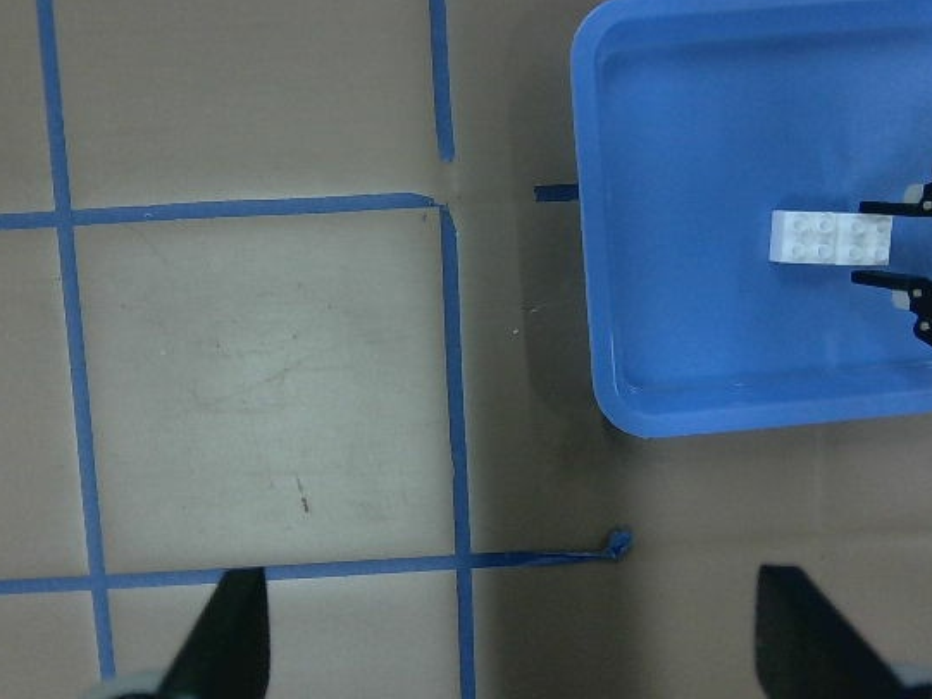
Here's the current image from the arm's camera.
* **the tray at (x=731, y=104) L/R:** right
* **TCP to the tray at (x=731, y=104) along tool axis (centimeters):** 35.9
